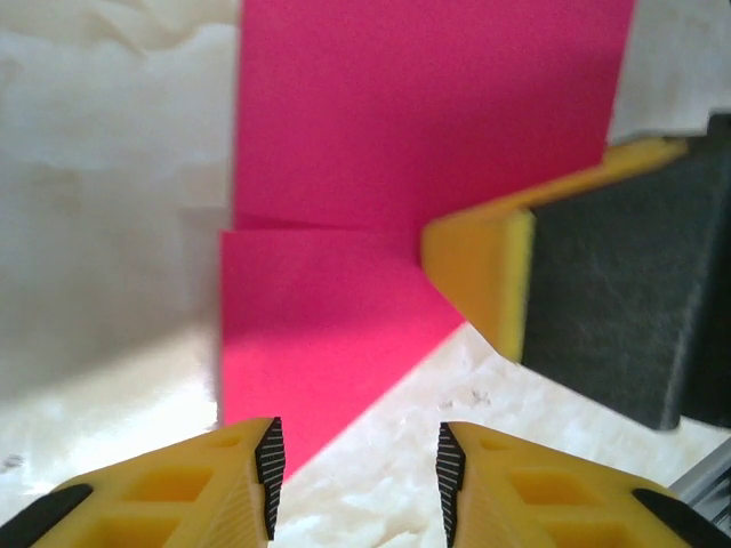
Input: What's the length of the vector from the folded sheet at (343, 297) to the spot at pixel (586, 282)? Reply in plain English.
Output: As the crow flies, the folded sheet at (343, 297) to the spot at pixel (586, 282) is 73 millimetres.
Input: Which has the larger distance to the camera, the folded sheet at (343, 297) or the spot at pixel (516, 446)? Reply in plain English.
Output: Ranking the folded sheet at (343, 297) and the spot at pixel (516, 446) by depth, the farther comes out as the folded sheet at (343, 297).
Input: distance from camera to the spot at pixel (586, 282)? Reply in plain English.
Output: The camera sees the spot at pixel (586, 282) at a depth of 90 millimetres.
Input: In this picture, how far from the camera is the spot at pixel (449, 457)? Reply in plain English.
Output: In camera coordinates, the spot at pixel (449, 457) has a depth of 90 millimetres.
Input: Check if the spot at pixel (554, 518) is closer to camera than the spot at pixel (441, 307). Return a boolean.
Output: true
Input: how far between the spot at pixel (554, 518) and the spot at pixel (298, 263)
Reply in plain English.
Output: Between the spot at pixel (554, 518) and the spot at pixel (298, 263), the distance is 96 millimetres.
Input: Report the depth value at the spot at pixel (298, 263). Reply in plain English.
Output: In camera coordinates, the spot at pixel (298, 263) has a depth of 136 millimetres.
